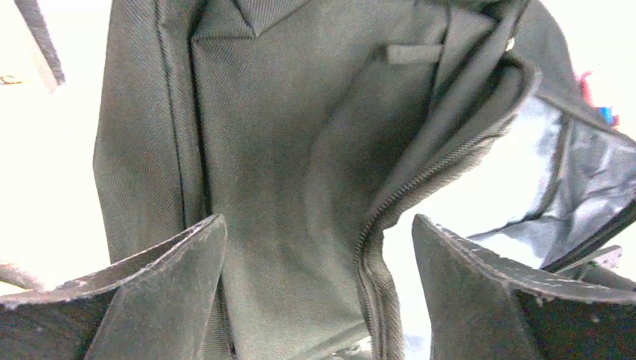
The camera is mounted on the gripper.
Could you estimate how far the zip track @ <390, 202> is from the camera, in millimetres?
136 millimetres

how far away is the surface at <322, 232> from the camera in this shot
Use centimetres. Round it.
21 centimetres

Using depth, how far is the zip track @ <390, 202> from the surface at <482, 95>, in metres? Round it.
0.11 metres

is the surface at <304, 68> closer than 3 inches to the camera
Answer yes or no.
no

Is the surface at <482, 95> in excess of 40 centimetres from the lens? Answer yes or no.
no

